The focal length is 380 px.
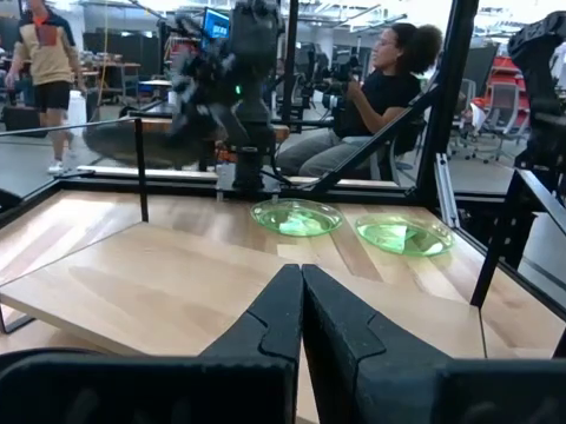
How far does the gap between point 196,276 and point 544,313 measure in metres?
0.413

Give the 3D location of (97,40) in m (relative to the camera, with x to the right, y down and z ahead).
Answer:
(-1.941, -1.791, 3.905)

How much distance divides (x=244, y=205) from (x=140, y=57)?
389.7 centimetres

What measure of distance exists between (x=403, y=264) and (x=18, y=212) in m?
0.615

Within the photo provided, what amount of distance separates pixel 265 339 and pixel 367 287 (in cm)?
35.2

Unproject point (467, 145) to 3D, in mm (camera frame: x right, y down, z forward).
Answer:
(2024, -730, 4258)

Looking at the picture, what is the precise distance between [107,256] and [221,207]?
33.4 centimetres

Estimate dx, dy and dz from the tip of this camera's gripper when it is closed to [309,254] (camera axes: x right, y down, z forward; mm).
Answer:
(33, 44, 459)

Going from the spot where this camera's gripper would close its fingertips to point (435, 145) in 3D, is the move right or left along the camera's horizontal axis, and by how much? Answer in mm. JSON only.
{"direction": "right", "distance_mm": 307}

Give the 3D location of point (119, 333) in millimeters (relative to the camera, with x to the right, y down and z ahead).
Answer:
(-131, 98, 300)

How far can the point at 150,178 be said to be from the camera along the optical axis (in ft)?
2.684

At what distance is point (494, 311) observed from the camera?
459mm

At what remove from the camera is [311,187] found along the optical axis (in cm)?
81.8

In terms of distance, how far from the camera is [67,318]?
311 millimetres

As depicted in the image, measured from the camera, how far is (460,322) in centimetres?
35.2

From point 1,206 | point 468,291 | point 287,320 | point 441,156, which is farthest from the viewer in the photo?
point 441,156

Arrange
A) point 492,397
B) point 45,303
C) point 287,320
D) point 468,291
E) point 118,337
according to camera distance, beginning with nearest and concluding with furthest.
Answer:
1. point 492,397
2. point 287,320
3. point 118,337
4. point 45,303
5. point 468,291

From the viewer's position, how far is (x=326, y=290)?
8.5 cm

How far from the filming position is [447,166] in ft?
2.612

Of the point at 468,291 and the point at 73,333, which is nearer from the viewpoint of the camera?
the point at 73,333

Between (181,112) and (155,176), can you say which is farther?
(155,176)

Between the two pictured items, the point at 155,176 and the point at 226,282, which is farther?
the point at 155,176

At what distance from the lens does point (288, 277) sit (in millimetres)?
94

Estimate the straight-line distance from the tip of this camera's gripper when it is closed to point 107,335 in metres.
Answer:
0.250

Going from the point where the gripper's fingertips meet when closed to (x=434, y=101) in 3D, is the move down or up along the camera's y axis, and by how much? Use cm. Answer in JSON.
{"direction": "up", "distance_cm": 23.8}

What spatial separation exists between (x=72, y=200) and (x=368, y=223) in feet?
1.818

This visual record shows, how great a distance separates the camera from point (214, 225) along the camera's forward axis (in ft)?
2.122
